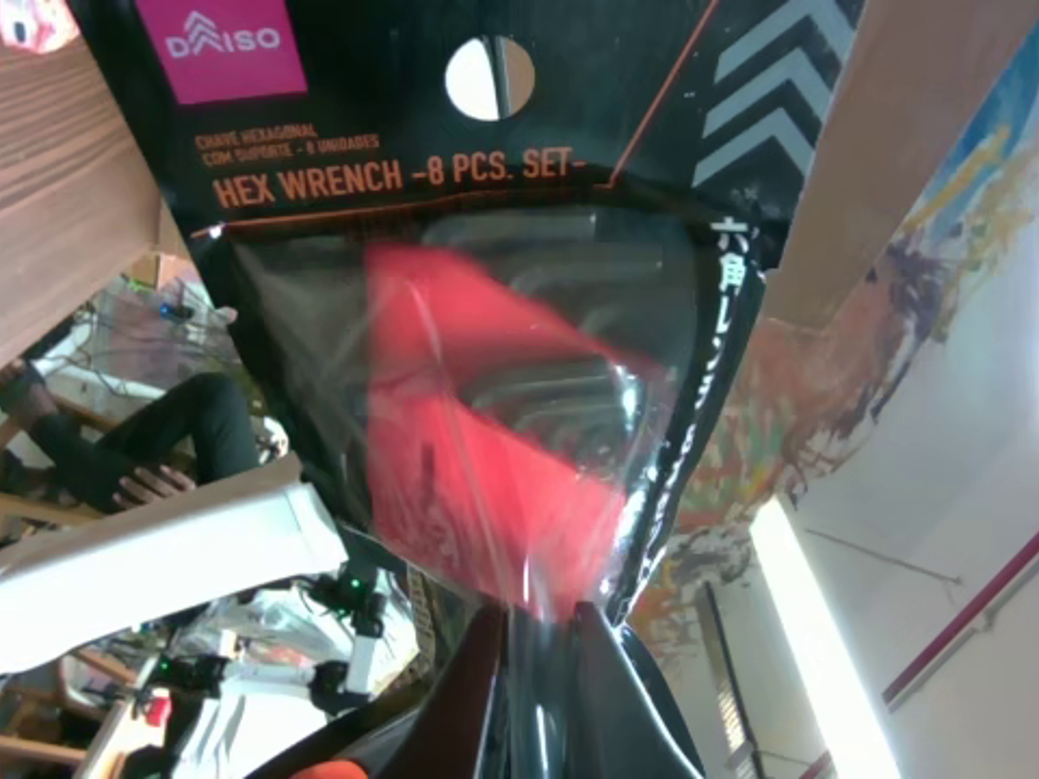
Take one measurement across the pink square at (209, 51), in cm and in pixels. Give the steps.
Real size ≈ 1.7 cm
Opposite edges: (159, 51), (297, 51)
Size in pixels = 297 − 159 = 138 px
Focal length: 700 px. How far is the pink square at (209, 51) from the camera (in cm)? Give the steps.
Depth = focal length × real size / size in pixels = 700 × 1.7 / 138 = 8.6 cm
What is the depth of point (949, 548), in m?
2.364
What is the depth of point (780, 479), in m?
2.810
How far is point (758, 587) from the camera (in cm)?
297.3
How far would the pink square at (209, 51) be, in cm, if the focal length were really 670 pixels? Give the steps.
Depth = focal length × real size / size in pixels = 670 × 1.7 / 138 = 8.3 cm
